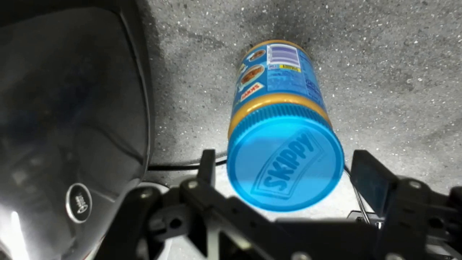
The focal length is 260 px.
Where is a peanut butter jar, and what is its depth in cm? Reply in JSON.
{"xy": [280, 72], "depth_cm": 19.3}
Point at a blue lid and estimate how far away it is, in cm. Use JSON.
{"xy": [285, 165], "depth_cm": 16.5}
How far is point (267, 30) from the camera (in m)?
0.240
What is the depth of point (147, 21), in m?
0.243
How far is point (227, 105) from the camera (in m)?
0.297
